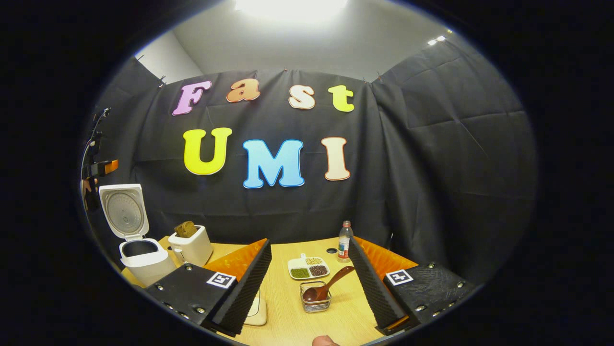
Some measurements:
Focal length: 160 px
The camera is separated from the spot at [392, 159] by 855 mm.
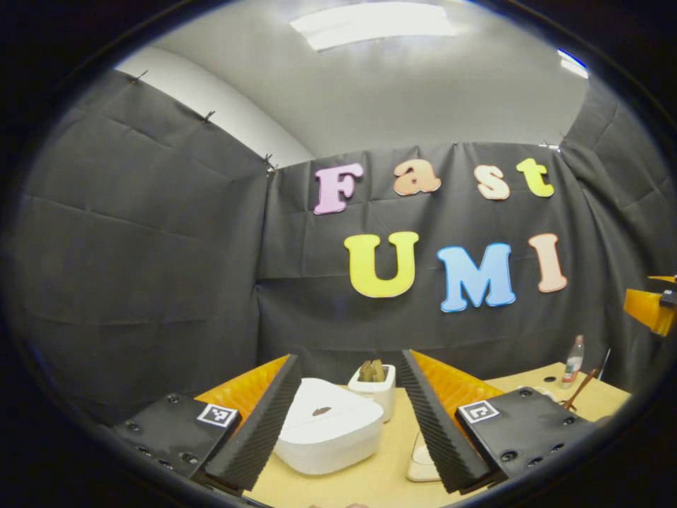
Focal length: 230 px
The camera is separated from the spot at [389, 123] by 2330 mm.
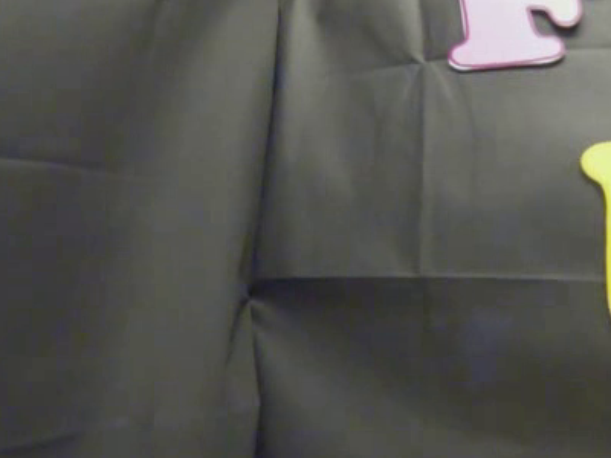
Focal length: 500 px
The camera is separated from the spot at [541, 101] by 635 mm.
